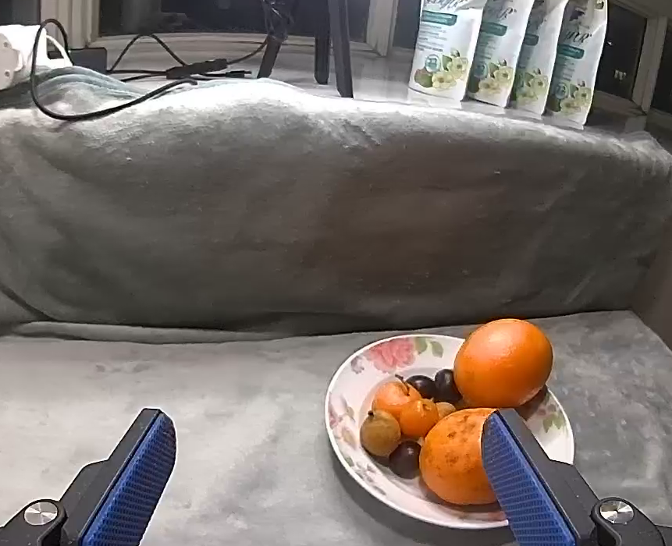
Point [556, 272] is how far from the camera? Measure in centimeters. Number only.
46.8
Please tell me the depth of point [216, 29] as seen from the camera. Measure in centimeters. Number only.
100.1
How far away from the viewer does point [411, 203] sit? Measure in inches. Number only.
15.2
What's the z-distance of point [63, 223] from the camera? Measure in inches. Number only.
12.8
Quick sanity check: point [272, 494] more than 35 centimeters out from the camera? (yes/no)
No
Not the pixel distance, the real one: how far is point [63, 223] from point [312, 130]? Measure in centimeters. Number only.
20.3
